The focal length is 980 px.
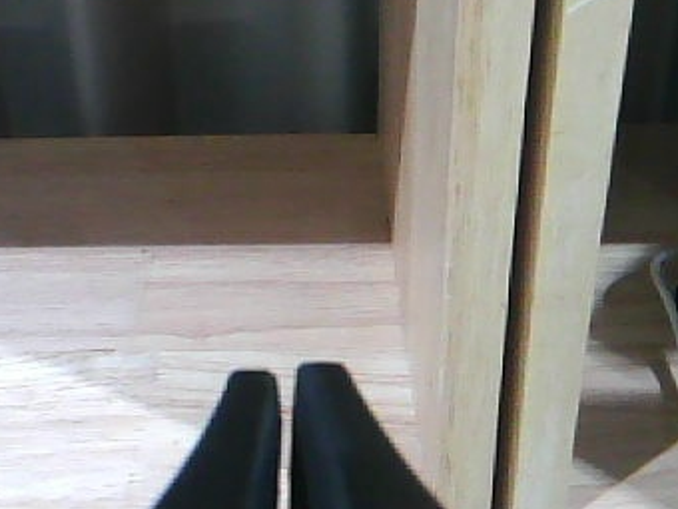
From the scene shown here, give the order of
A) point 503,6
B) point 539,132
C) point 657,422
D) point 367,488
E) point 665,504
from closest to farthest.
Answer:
point 367,488 → point 503,6 → point 539,132 → point 665,504 → point 657,422

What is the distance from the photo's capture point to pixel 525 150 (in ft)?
0.847

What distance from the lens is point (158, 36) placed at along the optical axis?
0.614 m

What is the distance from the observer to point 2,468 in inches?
13.17

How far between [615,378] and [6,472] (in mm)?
221

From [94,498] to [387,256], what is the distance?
0.180 metres

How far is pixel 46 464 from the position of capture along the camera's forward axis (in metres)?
0.336

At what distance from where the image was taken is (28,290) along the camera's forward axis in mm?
427

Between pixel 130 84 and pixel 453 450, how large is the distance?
0.409m

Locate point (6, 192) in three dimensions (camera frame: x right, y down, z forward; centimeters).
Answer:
(-17.4, -3.2, 50.9)

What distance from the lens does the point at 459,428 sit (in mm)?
287

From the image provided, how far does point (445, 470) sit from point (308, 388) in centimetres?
19.7

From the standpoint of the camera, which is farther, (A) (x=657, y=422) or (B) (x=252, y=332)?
(B) (x=252, y=332)

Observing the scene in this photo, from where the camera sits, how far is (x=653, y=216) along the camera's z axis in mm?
486

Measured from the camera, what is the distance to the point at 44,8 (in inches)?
23.55

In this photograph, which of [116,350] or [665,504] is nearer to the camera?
[665,504]

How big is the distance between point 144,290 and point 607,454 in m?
0.200

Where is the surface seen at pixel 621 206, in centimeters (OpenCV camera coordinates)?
(13.9, -2.4, 49.7)

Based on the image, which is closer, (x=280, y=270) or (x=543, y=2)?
(x=543, y=2)

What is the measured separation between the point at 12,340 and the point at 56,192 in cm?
13.3

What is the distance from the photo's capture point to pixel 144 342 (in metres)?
0.395

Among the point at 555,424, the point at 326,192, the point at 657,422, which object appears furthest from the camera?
the point at 326,192

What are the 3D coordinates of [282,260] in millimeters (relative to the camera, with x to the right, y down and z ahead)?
(-26, 3, 449)
